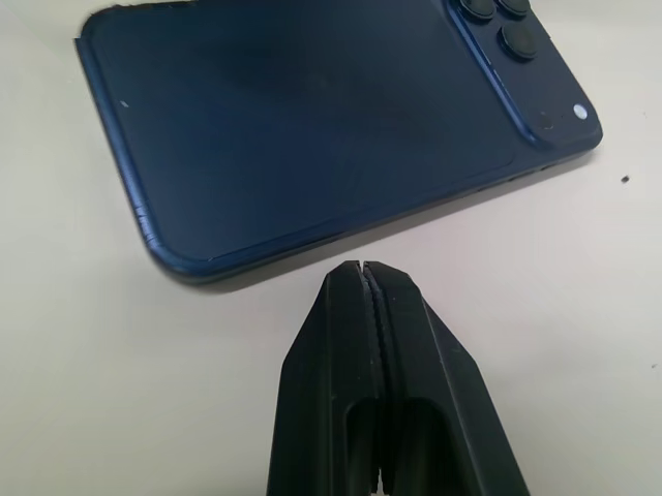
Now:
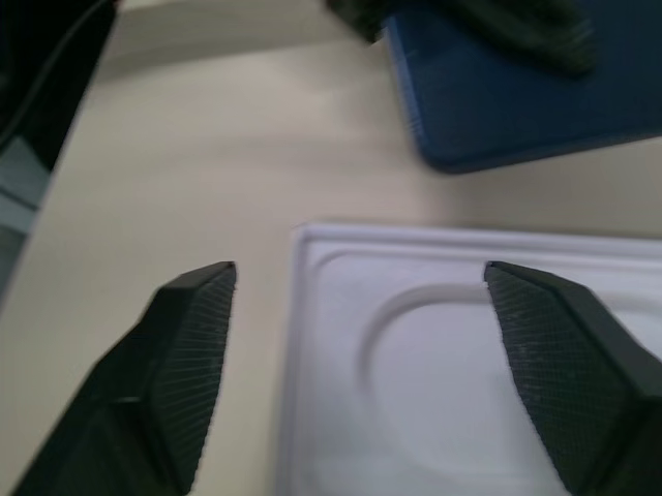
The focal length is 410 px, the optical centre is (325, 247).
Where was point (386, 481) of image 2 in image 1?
out of view
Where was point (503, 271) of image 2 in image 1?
on the gripper
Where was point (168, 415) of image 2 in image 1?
on the gripper
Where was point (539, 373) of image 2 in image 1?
on the gripper
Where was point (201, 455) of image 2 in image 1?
on the gripper
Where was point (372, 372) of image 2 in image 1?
out of view
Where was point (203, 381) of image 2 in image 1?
on the gripper
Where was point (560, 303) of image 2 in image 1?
on the gripper
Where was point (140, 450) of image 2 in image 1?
on the gripper
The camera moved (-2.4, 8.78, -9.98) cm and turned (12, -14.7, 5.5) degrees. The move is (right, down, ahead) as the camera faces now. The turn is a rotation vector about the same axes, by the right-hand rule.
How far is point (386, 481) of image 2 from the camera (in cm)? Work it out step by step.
Same point in image 1: out of view, so can't triangulate
Depth by eye ≈ 12.7 cm
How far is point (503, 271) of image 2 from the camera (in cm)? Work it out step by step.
Same point in image 1: it moves with the camera, so can't triangulate
Depth by eye ≈ 9.6 cm
